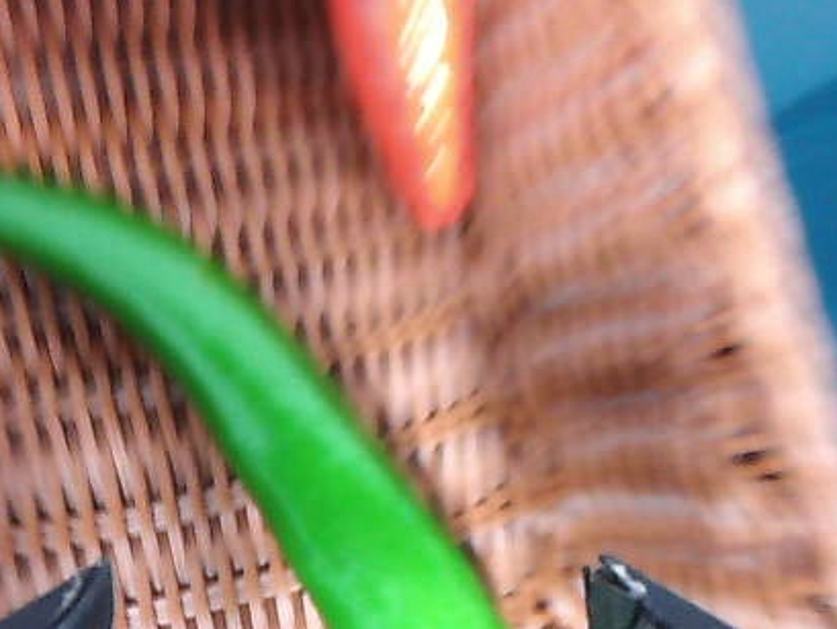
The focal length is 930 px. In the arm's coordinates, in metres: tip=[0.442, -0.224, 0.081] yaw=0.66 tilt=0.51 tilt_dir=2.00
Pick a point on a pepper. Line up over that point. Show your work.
Pepper: pixel (281, 443)
Going straight down, the gripper lands at: (332, 581)
Gap right in the picture ≈ -0.009 m
Gap up in the picture ≈ 0.025 m
Picture right, in the arm's axes = (cos(yaw), sin(yaw)) = (cos(0.66), sin(0.66)) = (0.790, 0.613)
Picture up, in the arm's axes = (-sin(yaw), cos(yaw)) = (-0.613, 0.790)
Move = gap right × picture right + gap up × picture up = -0.009 × (0.790, 0.613) + 0.025 × (-0.613, 0.790) = (-0.022, 0.014) m
New position = tip + move = (0.442, -0.224) + (-0.022, 0.014) = (0.420, -0.210) m
Distance to move = √((-0.022)² + 0.014²) = 0.026 m
Lined up to begin with (within 0.02 m)? 0.026 ≥ 0.02, so no
